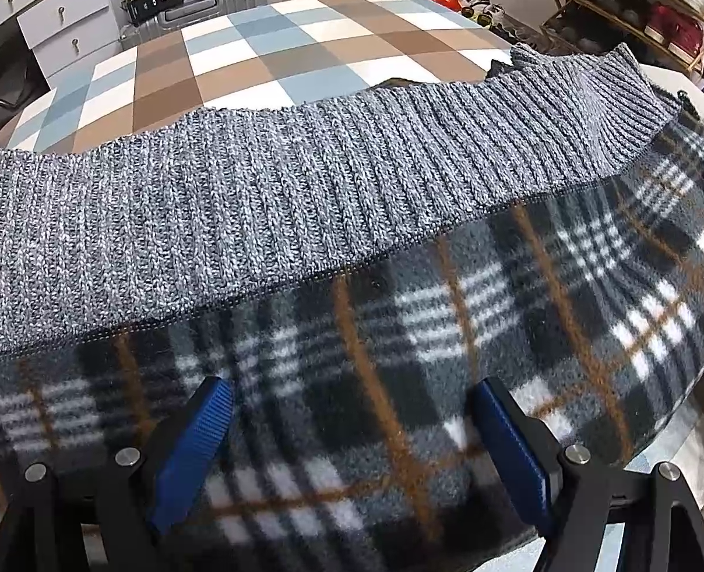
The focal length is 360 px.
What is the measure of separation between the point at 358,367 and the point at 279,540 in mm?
60

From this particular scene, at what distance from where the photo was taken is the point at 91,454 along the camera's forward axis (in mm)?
87

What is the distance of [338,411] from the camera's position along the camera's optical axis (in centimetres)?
10.2

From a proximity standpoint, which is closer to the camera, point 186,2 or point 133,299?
point 133,299

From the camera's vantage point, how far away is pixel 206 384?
3.85 inches

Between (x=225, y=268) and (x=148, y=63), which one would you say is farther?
(x=148, y=63)

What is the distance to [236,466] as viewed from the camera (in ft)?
0.315

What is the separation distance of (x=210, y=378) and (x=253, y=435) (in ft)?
0.072

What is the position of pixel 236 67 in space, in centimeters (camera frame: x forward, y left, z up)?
(23.6, 9.1, 17.4)

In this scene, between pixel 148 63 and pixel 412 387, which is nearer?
pixel 412 387

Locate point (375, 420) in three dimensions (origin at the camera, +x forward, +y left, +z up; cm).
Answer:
(10.1, -0.7, -4.0)

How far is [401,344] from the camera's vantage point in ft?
0.360

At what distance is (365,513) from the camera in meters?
0.090

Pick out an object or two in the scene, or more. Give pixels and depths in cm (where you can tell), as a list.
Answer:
- grey knit band (264,206)
- checked table (292,48)
- plaid fleece garment (409,387): 10.5 cm

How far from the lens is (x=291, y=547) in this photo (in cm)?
8.5

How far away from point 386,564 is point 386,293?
0.289 feet

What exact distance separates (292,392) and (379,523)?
0.049 m

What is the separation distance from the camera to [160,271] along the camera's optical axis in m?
0.102
